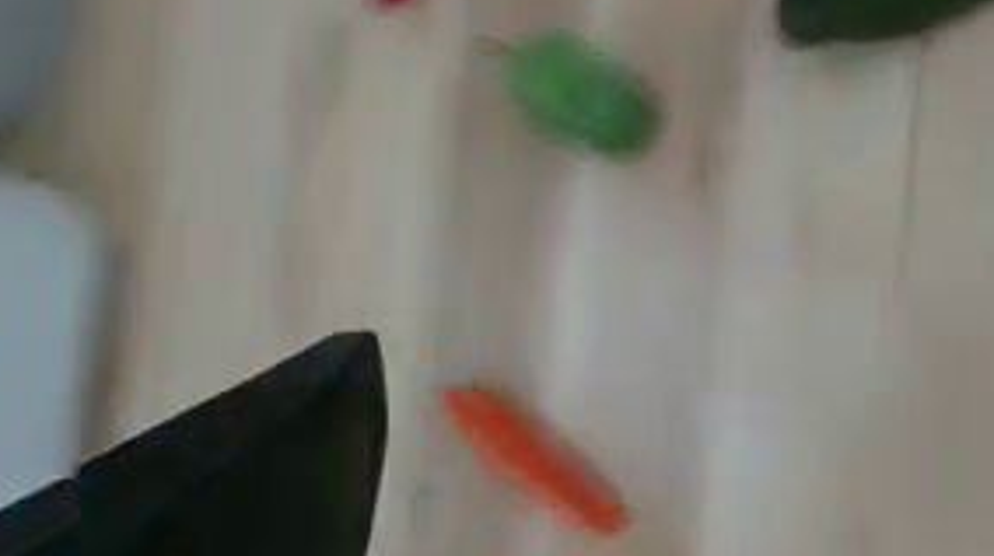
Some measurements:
For the small green pepper at (582, 96), the width is 2.5 cm.
Looking through the camera, the small green pepper at (582, 96) is about 28.8 cm away.
The longest side of the small green pepper at (582, 96) is approximately 4.5 cm.
